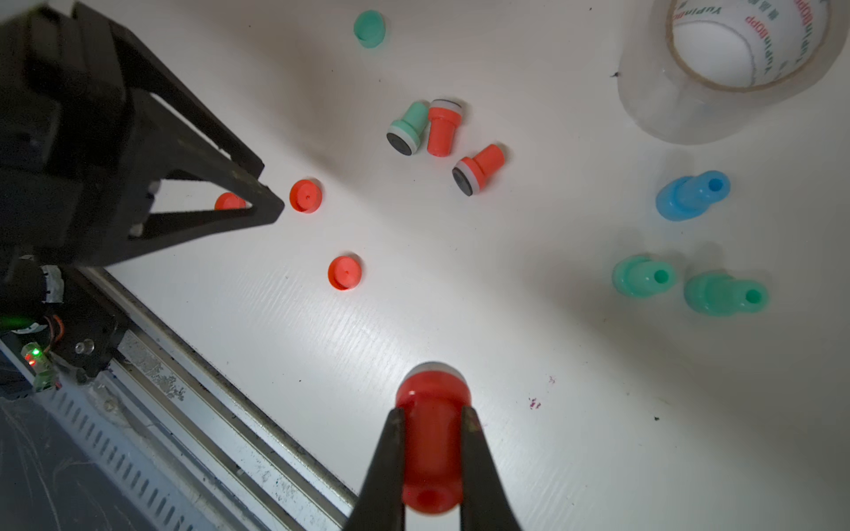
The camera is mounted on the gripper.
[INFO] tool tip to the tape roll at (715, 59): 29.3 centimetres
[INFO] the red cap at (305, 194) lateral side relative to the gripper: left
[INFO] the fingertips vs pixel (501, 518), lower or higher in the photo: higher
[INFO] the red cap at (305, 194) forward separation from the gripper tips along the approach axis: 18.9 centimetres
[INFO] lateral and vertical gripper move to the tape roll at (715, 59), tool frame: 19.8 centimetres right, then 11.2 centimetres up
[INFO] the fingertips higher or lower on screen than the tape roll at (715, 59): lower
